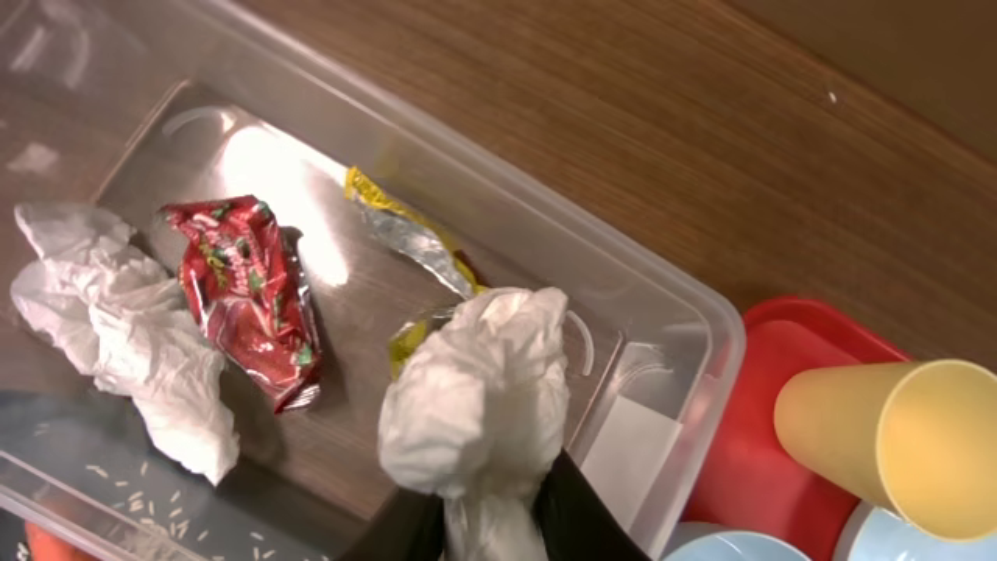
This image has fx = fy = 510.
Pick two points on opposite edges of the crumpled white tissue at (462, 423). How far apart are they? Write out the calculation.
Physical size ≈ 3.1 cm
Edge pixels: (379, 423), (564, 423)
Apparent size = 564 - 379 = 185 px
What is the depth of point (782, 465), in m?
0.30
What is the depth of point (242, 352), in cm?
24.6
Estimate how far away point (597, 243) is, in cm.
20.2
